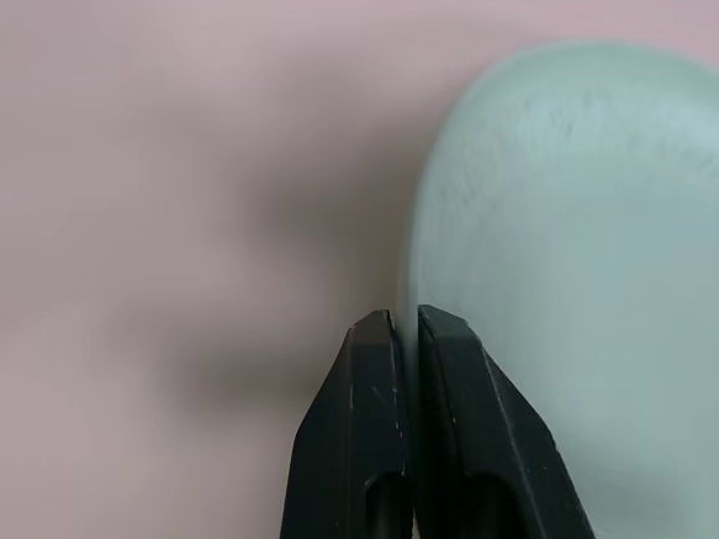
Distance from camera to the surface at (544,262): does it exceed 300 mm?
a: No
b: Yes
a
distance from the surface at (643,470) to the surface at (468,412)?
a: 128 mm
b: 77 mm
b
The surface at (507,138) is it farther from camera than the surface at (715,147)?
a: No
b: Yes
a
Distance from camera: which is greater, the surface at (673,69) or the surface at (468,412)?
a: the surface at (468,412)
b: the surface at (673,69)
b
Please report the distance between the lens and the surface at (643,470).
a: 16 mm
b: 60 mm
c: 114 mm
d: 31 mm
c
